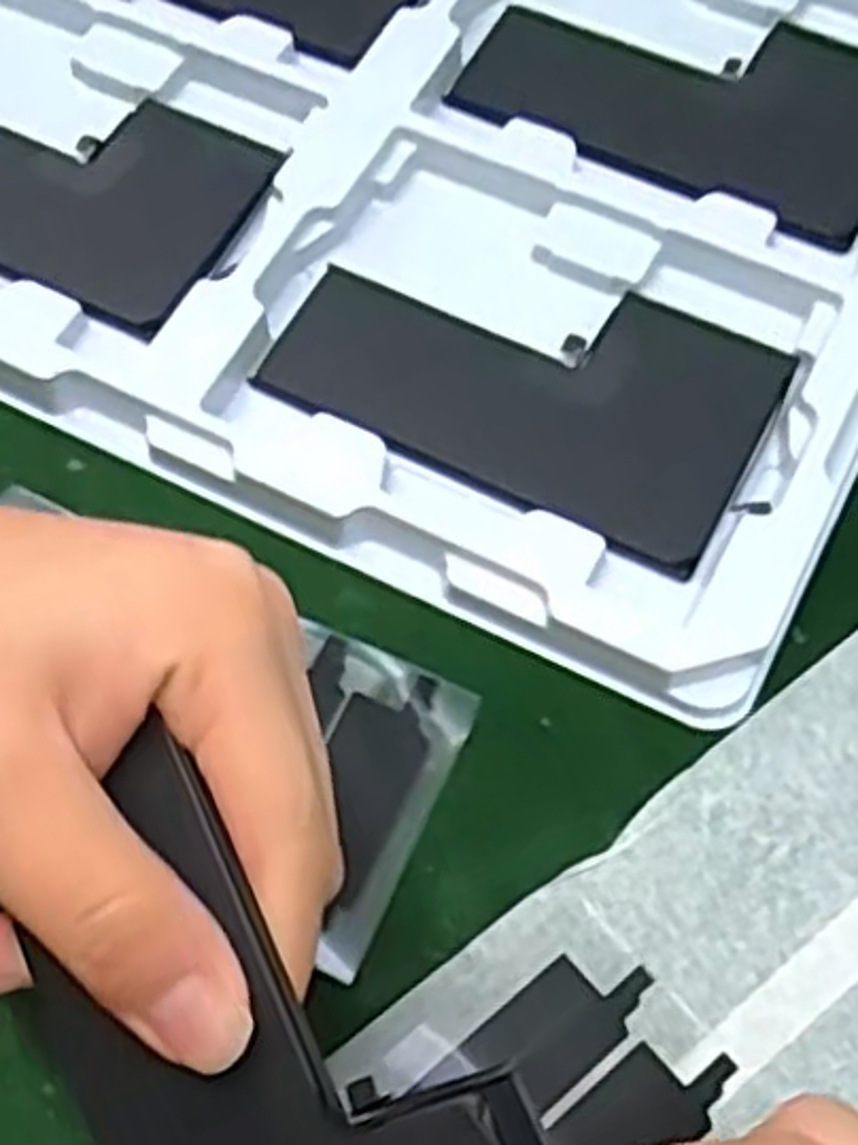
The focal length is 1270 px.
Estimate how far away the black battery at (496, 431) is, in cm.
29.2
